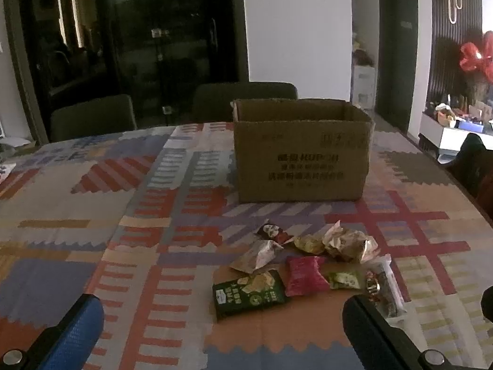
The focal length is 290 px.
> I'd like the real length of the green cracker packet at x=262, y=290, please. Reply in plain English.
Roughly 8.6 cm at its longest.
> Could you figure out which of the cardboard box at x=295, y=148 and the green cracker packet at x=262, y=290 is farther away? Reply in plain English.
The cardboard box is the more distant one.
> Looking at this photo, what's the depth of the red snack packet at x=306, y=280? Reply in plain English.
The depth is 33.3 cm.
